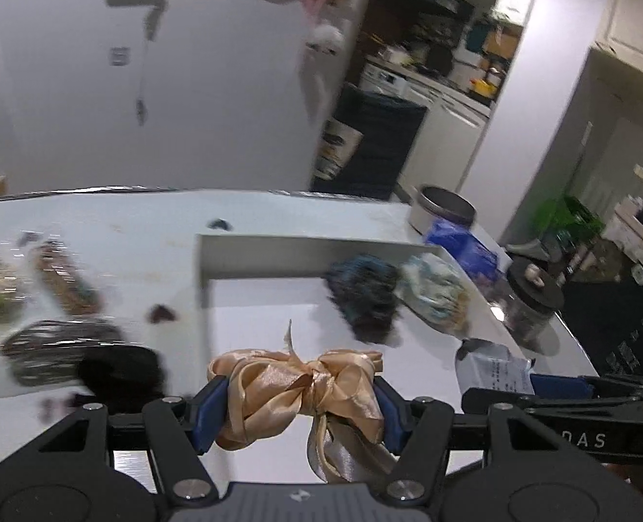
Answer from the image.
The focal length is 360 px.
Question: Looking at this photo, what's the depth of the surface at (295,307)?
a: 690 millimetres
b: 2297 millimetres
c: 378 millimetres
d: 1259 millimetres
Answer: c

Question: Give me the depth of the surface at (395,155).
a: 1401 millimetres
b: 3079 millimetres
c: 6768 millimetres
Answer: a

Question: What's the z-distance of the surface at (527,48) from the camera?
a: 668 millimetres
b: 1430 millimetres
c: 312 millimetres
d: 3060 millimetres
Answer: b

Question: Need depth of the surface at (487,236) from the camera.
a: 233 millimetres
b: 682 millimetres
c: 1166 millimetres
d: 399 millimetres
Answer: b

Question: What depth would a depth sensor at the camera report for the surface at (98,323)?
a: 269 millimetres
b: 152 millimetres
Answer: a

Question: From the camera's point of view, is the surface at (417,361) or the surface at (580,267) farther away?
a: the surface at (417,361)
b: the surface at (580,267)
Answer: b

Question: Straight-line distance, the surface at (580,267) to the surface at (295,307)?
a: 864 millimetres
b: 2949 millimetres
c: 1596 millimetres
d: 468 millimetres
Answer: c

Question: How far from the surface at (395,155) is the surface at (417,361)?
a: 1183 millimetres
b: 544 millimetres
Answer: a

